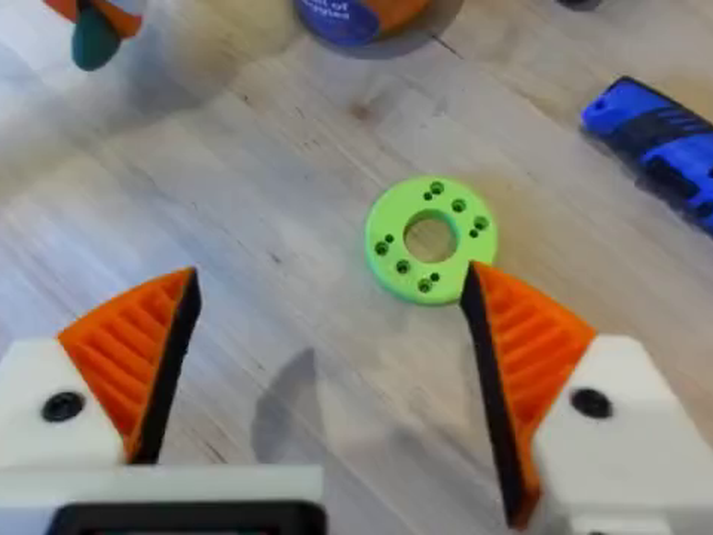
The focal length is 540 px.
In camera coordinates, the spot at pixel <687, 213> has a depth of 0.386 meters.
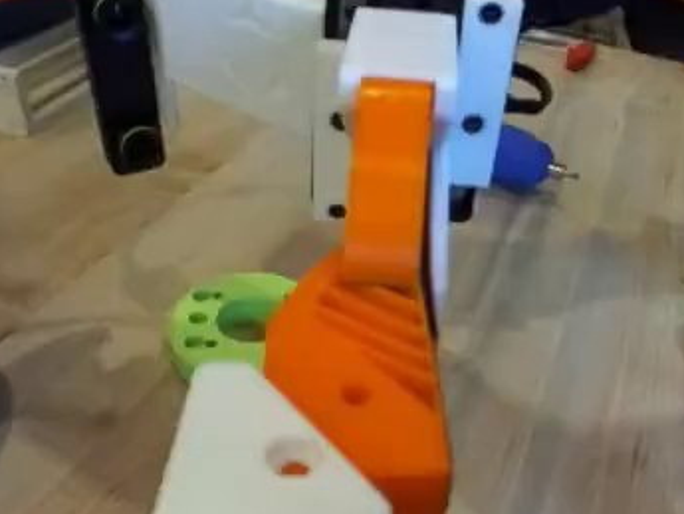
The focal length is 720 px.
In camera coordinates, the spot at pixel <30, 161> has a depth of 0.556 meters.
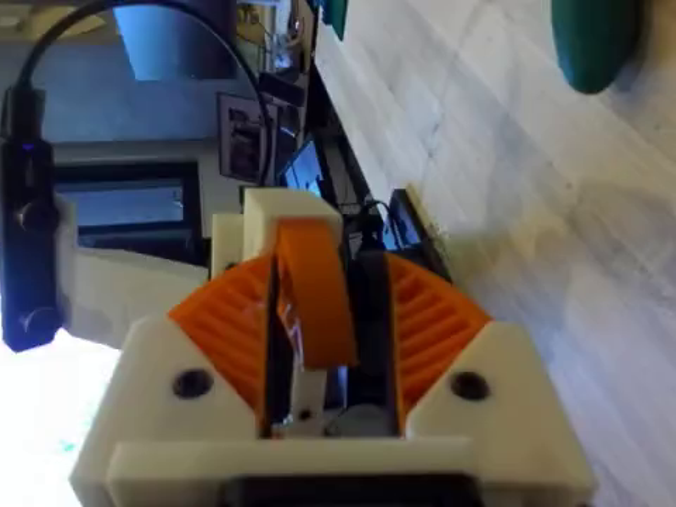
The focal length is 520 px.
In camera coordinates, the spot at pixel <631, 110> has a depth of 0.238 meters.
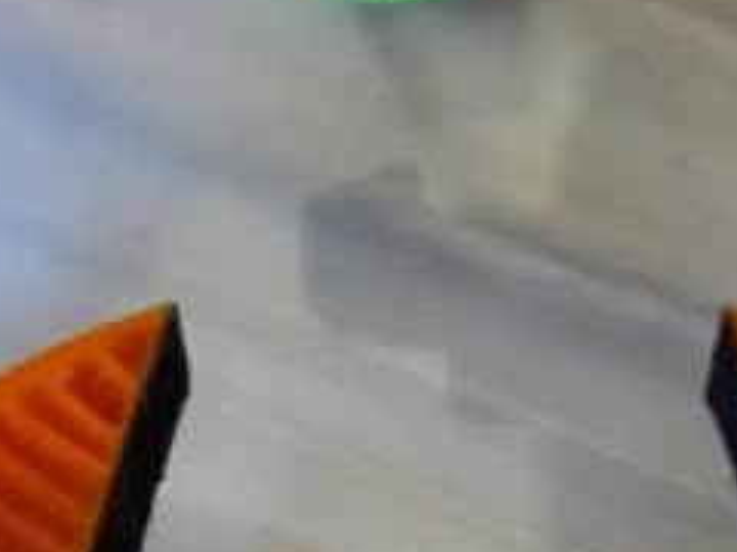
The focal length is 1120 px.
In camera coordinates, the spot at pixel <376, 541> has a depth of 0.407 meters.
